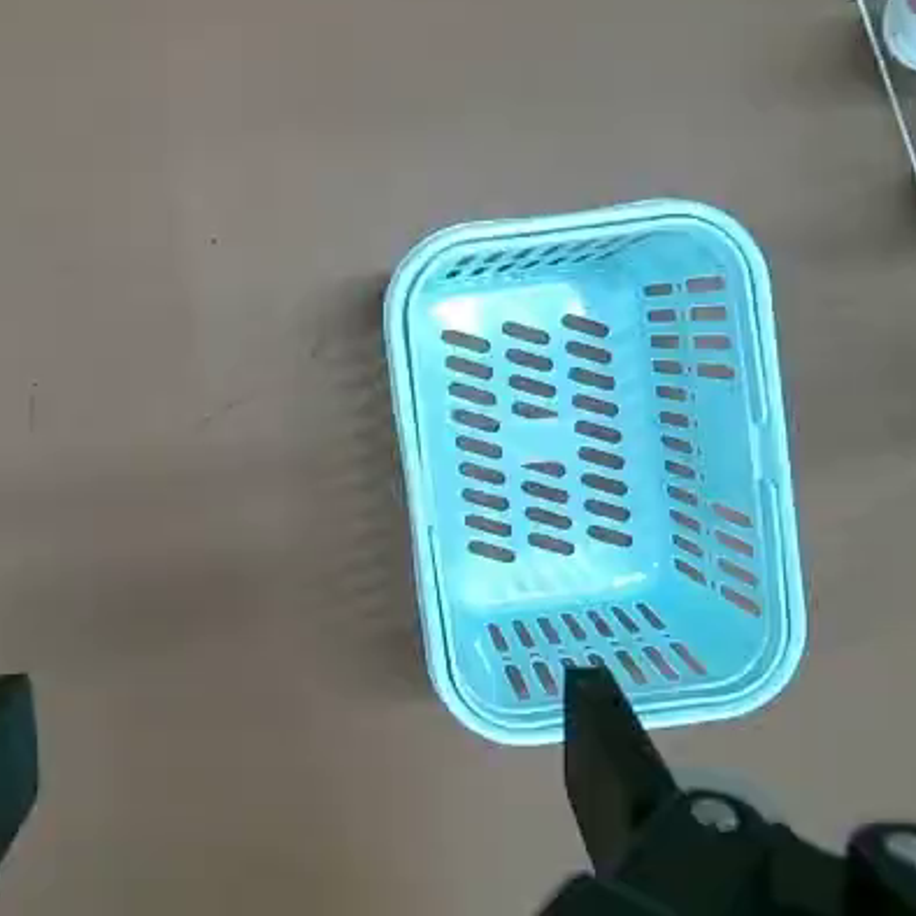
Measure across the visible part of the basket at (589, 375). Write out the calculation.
True span ≈ 19.7 cm
Opposite edges: (408, 495), (786, 448)
Span in pixels = √((786 - 408)² + (495 - 448)²) = 381 px
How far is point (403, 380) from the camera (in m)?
0.462
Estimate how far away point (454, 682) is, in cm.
48.7
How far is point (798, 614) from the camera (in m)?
0.483
